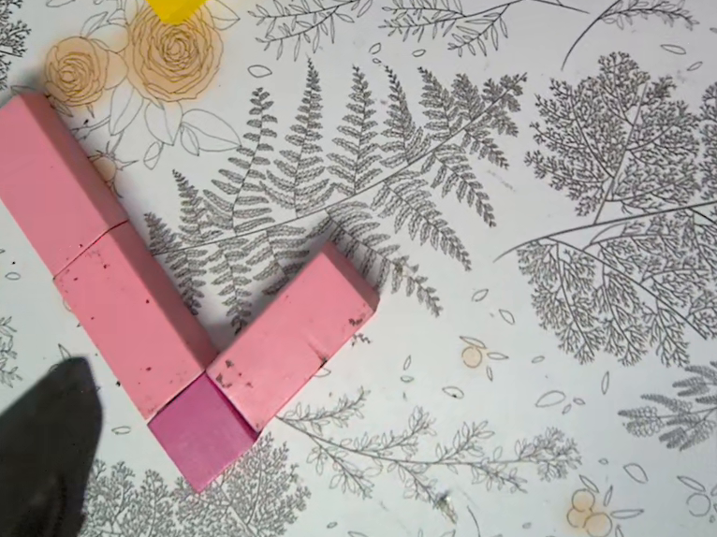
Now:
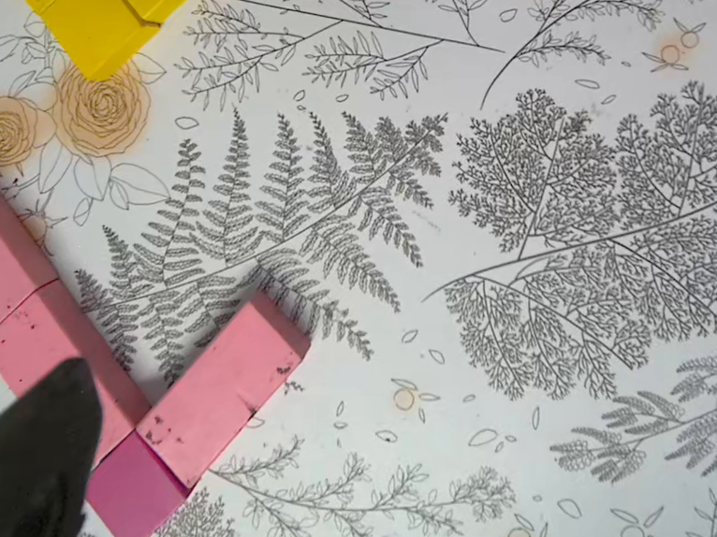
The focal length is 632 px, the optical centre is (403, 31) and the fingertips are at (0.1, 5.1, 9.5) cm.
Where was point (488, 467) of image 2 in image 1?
[554, 428]
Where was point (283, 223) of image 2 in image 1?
[354, 176]
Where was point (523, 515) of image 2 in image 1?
[588, 476]
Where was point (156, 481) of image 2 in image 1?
[225, 423]
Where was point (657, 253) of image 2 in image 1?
out of view
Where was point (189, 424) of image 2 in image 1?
[259, 369]
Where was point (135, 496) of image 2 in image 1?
[203, 436]
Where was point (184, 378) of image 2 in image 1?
[253, 325]
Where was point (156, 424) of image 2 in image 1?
[226, 367]
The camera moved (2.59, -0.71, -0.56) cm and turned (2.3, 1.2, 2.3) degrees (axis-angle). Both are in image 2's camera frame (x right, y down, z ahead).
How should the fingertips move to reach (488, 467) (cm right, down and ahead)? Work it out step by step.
Match in image 1: (554, 428)
Lens distortion: small
Without the rotation = (554, 428) rotated by (-2.3, -1.2, -2.3) degrees = (560, 456)
Shift in x = 560 − 488 = 72 px
Pixels from centre = 560 − 403 = 157 px
Depth = (focal length × move right − pixels from centre × move ahead) ÷ shift = (632 × 2.59 − 157 × (-0.56)) ÷ 72 = (1636.88 − (-87.92)) ÷ 72 = 1724.8 ÷ 72 = 24.0 cm
Right of the camera ≈ 3.2 cm
Down from the camera ≈ 15.5 cm
From the fingertips = (right, down, depth) − fingertips = (3.2, 15.5, 24.0) − (0.1, 5.1, 9.5) = (3.1, 10.4, 14.5) cm
Between the fingers? no
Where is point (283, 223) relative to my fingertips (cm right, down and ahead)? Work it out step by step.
Match in image 1: (354, 176)
Lens distortion: small
Without the rotation = (354, 176) rotated by (-2.3, -1.2, -2.3) degrees = (347, 205)
Shift in x = 347 − 283 = 64 px
Pixels from centre = 347 − 403 = -56 px
Depth = (focal length × move right − pixels from centre × move ahead) ÷ shift = (632 × 2.59 − (-56) × (-0.56)) ÷ 64 = (1636.88 − 31.36) ÷ 64 = 1605.52 ÷ 64 = 25.1 cm
Right of the camera ≈ -4.8 cm
Down from the camera ≈ 7.1 cm
From the fingertips = (right, down, depth) − fingertips = (-4.8, 7.1, 25.1) − (0.1, 5.1, 9.5) = (-4.9, 2.0, 15.6) cm
Between the fingers? no
